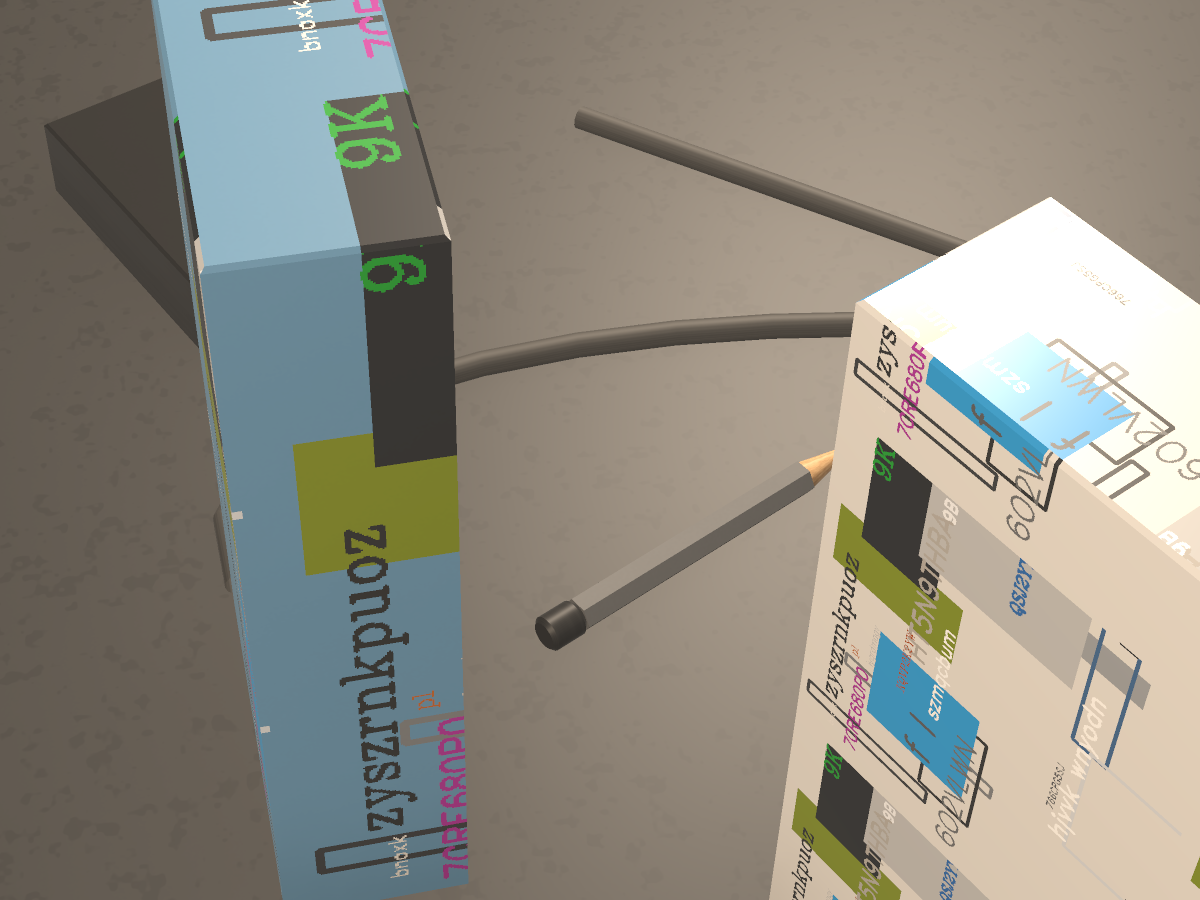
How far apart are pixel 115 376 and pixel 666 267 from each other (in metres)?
0.143

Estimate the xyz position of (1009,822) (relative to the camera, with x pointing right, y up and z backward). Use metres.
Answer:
(0.067, -0.061, -0.374)

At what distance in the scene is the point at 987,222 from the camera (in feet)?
2.004

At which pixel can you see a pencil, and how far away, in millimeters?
(679,552), 517 millimeters

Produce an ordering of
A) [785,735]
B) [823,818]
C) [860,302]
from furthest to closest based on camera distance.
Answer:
1. [785,735]
2. [823,818]
3. [860,302]

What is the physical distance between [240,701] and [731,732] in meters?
0.106

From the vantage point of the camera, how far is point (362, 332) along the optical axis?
349 millimetres

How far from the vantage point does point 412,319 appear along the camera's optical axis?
1.145ft

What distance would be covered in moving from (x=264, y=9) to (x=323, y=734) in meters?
0.131

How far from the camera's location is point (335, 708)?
0.413 m

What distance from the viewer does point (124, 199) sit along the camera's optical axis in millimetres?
572

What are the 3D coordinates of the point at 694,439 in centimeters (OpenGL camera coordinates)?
(2.3, 0.3, -55.2)

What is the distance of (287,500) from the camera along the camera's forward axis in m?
0.371

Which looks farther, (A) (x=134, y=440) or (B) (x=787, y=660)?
(A) (x=134, y=440)

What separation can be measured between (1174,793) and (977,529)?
0.048m

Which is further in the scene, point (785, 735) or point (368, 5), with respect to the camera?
point (785, 735)

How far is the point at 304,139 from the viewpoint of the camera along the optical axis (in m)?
0.354

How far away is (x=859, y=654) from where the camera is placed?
389 millimetres
